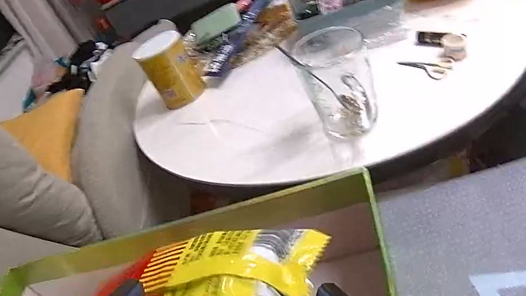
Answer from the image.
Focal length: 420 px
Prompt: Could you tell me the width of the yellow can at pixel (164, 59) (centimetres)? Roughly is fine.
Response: 8

